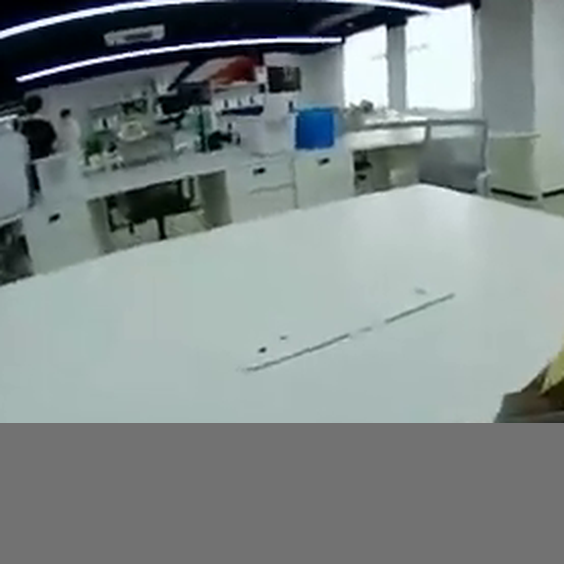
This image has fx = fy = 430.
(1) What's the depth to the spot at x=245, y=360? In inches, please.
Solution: 18.2 inches.
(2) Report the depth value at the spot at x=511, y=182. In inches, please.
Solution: 142.5 inches.
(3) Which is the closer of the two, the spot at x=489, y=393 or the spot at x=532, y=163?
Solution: The spot at x=489, y=393.
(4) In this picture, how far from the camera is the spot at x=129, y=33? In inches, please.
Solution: 197.3 inches.
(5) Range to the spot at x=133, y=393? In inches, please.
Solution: 16.9 inches.
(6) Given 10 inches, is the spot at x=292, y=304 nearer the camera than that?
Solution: No.
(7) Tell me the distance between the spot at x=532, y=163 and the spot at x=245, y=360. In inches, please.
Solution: 151.2 inches.
